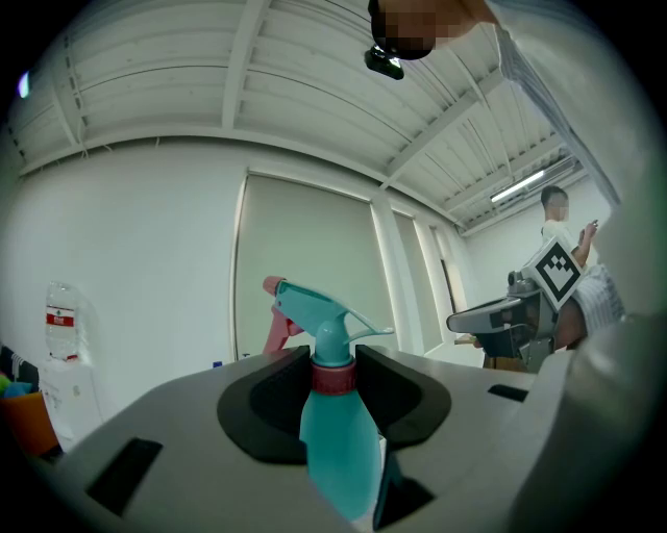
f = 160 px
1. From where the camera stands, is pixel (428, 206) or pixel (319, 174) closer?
pixel (319, 174)
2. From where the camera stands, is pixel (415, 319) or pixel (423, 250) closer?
pixel (415, 319)
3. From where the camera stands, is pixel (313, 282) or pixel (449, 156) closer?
pixel (313, 282)
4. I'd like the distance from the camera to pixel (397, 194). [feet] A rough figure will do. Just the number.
7
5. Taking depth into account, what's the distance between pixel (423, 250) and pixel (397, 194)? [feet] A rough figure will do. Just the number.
3
